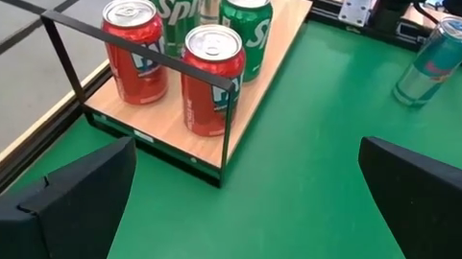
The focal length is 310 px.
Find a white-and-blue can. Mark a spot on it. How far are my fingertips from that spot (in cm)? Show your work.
Where the fingertips would meet: pixel (248, 151), depth ≈ 11.0 cm
White-and-blue can: pixel (450, 44), depth ≈ 40.2 cm
Ahead = object depth − fingertip depth = 40.2 − 11.0 = 29.2 cm
Right of the fingertips ≈ 29.1 cm
Down from the fingertips ≈ -8.8 cm
Distance = √(ahead² + right² + down²) = √(29.2² + 29.1² + (-8.8)²) = 42.2 cm
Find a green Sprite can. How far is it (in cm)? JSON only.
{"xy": [246, 7], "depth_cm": 35.5}
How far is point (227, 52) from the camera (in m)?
0.299
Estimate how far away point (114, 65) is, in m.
0.358
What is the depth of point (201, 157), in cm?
36.3
